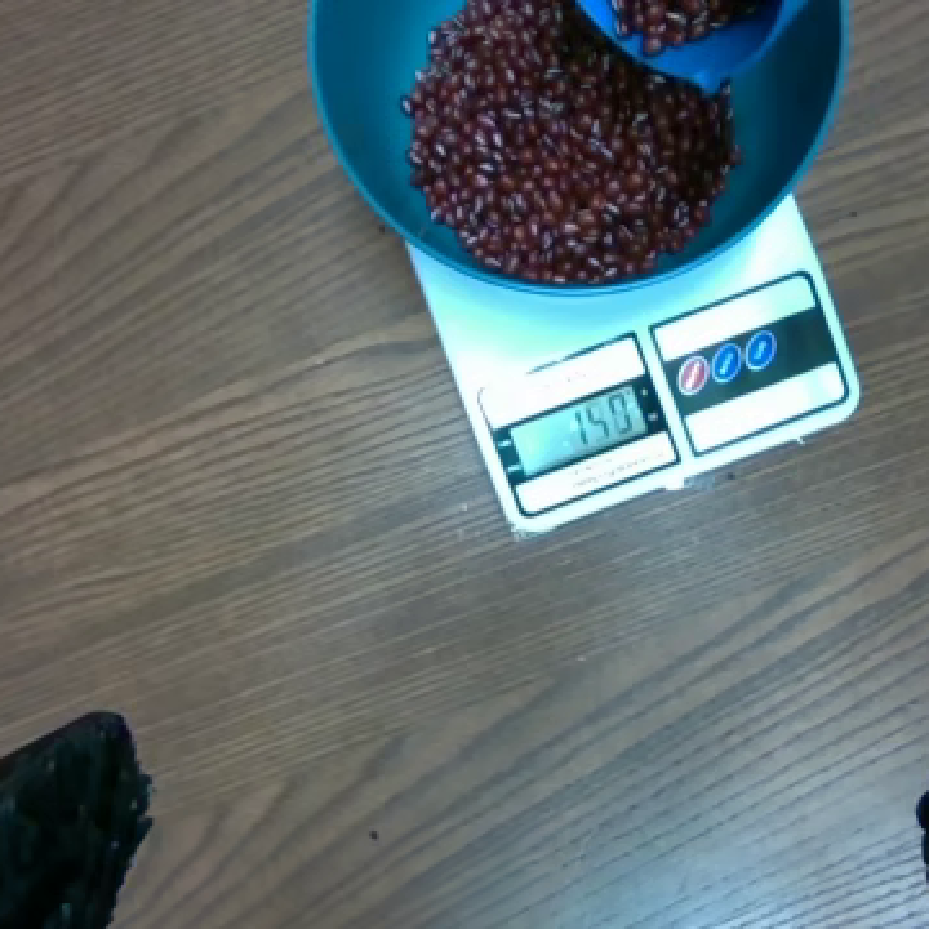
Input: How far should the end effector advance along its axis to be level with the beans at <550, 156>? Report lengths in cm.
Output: About 24.9 cm along the axis.
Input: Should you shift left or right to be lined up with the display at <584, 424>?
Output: Pretty sure it's right.
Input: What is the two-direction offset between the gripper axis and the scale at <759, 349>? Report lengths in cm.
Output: The alignment correction needed for the scale at <759, 349> in the gripper's frame is 8.3 cm right and 3.4 cm down.
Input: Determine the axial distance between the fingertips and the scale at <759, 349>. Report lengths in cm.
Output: Something like 25.3 cm.
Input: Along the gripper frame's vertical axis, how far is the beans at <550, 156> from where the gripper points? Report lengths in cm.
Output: The gripper's vertical error to the beans at <550, 156>, expressed in its own frame, is 4.0 cm up.
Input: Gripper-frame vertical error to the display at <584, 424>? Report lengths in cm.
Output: The TCP, moving up or down in the gripper's frame to center on the display at <584, 424>, needs to go 6.1 cm down.
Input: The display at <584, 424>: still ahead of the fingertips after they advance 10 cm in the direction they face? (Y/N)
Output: Y
